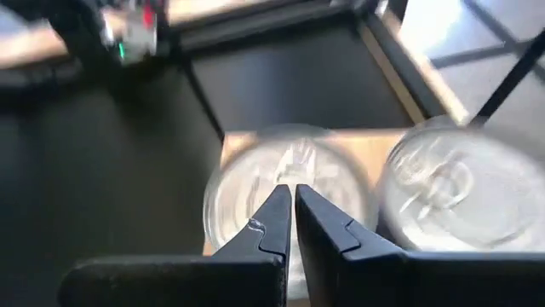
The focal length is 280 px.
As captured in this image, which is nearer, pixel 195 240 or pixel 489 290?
pixel 489 290

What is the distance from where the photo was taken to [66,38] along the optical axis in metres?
0.352

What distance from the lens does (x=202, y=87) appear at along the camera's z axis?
1.200ft

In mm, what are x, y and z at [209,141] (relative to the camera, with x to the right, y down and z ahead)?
(-69, -14, 315)

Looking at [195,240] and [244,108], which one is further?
[244,108]

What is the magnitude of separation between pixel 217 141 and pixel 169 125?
7.1 cm

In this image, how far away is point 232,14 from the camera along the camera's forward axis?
0.442m

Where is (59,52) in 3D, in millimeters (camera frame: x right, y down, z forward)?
(-362, -173, 469)

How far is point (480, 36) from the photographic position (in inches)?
59.94

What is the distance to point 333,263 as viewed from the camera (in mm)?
62

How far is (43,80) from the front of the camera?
427 mm

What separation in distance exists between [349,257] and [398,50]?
13.47 inches

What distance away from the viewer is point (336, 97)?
322mm

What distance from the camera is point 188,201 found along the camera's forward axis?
277 mm

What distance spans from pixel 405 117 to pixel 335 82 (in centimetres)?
9.2

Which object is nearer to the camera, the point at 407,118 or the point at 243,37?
the point at 407,118

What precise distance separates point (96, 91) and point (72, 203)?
18.0 centimetres
